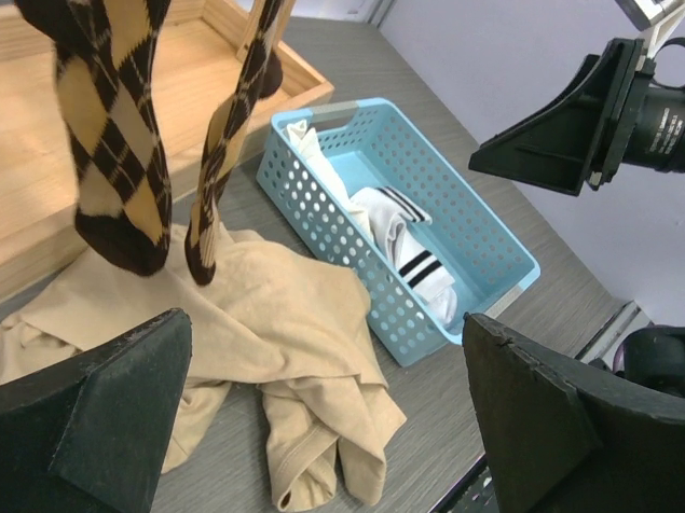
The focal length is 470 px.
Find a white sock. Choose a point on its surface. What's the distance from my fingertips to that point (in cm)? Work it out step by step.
Where the fingertips would meet: at (325, 317), depth ≈ 14.9 cm
White sock: at (392, 209), depth ≈ 52.9 cm
Forward = object depth - fingertip depth = 52.9 - 14.9 = 38.0 cm
Right of the fingertips ≈ 7.0 cm
Down from the fingertips ≈ -7.7 cm
Straight-line distance = √(forward² + right² + down²) = √(38.0² + 7.0² + (-7.7)²) = 39.4 cm
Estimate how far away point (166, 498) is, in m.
0.317
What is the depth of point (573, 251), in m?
0.800
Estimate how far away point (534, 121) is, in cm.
31.7
